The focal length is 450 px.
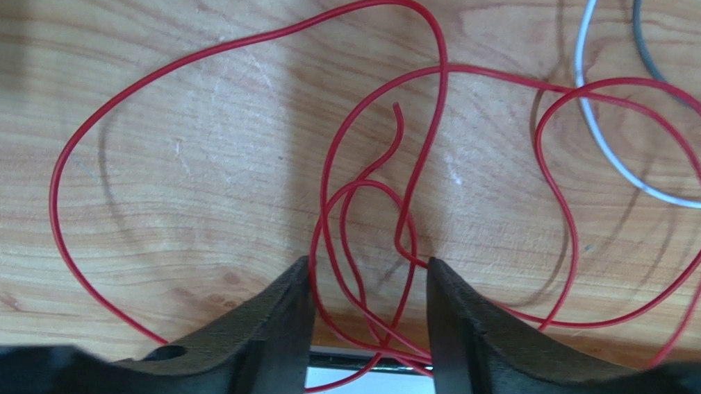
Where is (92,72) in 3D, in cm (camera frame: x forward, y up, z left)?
(12.8, 3.4, 7.1)

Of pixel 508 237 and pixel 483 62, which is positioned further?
pixel 508 237

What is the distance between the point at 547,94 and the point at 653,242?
6.9 centimetres

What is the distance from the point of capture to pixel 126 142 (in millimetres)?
136

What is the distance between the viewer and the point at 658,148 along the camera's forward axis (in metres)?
0.135

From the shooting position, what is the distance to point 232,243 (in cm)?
15.0

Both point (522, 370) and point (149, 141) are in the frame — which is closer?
point (522, 370)

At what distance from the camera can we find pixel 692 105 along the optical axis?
120 mm

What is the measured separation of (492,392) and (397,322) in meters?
0.105

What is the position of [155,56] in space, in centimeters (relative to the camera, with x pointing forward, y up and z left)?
(12.6, 3.8, 5.3)

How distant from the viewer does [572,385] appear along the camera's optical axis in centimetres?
4.0

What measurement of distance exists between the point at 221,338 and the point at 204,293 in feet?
0.272

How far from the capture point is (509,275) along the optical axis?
155 mm

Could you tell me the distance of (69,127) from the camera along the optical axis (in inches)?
5.29

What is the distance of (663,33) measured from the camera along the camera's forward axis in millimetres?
122

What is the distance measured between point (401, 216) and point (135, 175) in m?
0.083

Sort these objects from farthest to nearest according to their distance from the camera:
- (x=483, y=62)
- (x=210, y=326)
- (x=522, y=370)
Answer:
1. (x=483, y=62)
2. (x=210, y=326)
3. (x=522, y=370)

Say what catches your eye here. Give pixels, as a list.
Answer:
- white cable (600,139)
- red cable (447,68)
